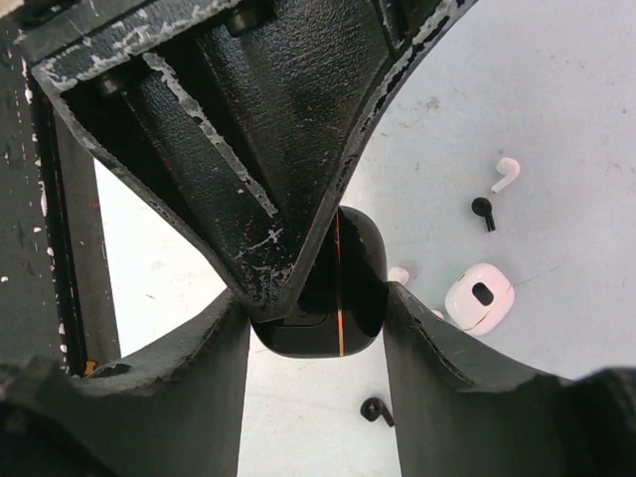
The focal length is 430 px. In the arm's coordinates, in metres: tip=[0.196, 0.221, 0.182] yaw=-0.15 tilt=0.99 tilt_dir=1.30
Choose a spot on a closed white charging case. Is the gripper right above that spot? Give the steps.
Closed white charging case: at (479, 297)
Going straight down, the gripper lands at: (317, 290)
Error right in the picture ≈ 0.151 m
Error up in the picture ≈ -0.010 m
Picture right, in the arm's axes = (cos(yaw), sin(yaw)) = (cos(-0.15), sin(-0.15)) = (0.989, -0.149)
Picture up, in the arm's axes = (-sin(yaw), cos(yaw)) = (0.149, 0.989)
Move = error right × picture right + error up × picture up = 0.151 × (0.989, -0.149) + (-0.010) × (0.149, 0.989) = (0.148, -0.032) m
Target = tip + move = (0.196, 0.221) + (0.148, -0.032) = (0.344, 0.189) m
Length of the move = √(0.148² + (-0.032)²) = 0.151 m
Lined up (within 0.02 m)? 0.151 ≥ 0.02, so no
